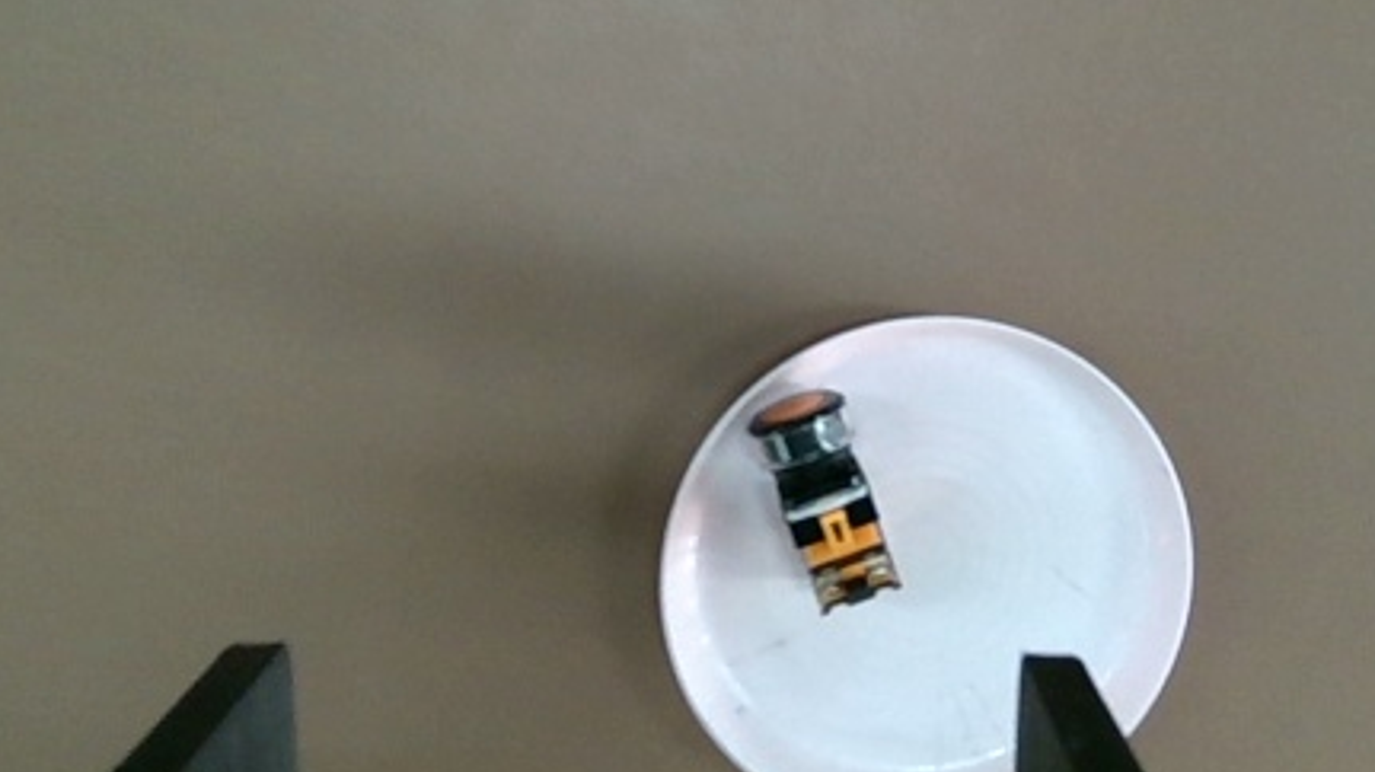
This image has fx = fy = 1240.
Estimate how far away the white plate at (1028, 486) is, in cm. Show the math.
Real size ≈ 18.7 cm
Opposite edges: (705, 726), (1140, 414)
Apparent size = sqrt((1140 - 705)^2 + (726 - 414)^2) = 535 px
Depth = focal length * real size / apparent size = 1240 * 18.7 / 535 = 43.3 cm
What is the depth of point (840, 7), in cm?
42.4
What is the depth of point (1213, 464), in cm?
44.8
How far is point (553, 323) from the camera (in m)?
0.428
